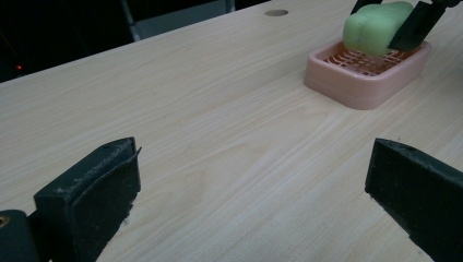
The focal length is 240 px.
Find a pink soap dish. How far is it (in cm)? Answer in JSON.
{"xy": [359, 79], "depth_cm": 22.1}
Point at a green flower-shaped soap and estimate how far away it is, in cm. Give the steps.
Location: (371, 25)
Endpoints: (355, 13), (393, 34)
Span in the image = √((393 − 355)² + (34 − 13)²) = 43 px
Physical span ≈ 4.3 cm
Depth = focal length × physical span / span in the image = 240 × 4.3 / 43 = 24.0 cm
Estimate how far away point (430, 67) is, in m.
0.284
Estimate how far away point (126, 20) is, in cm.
122.2
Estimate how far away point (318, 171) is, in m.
0.188
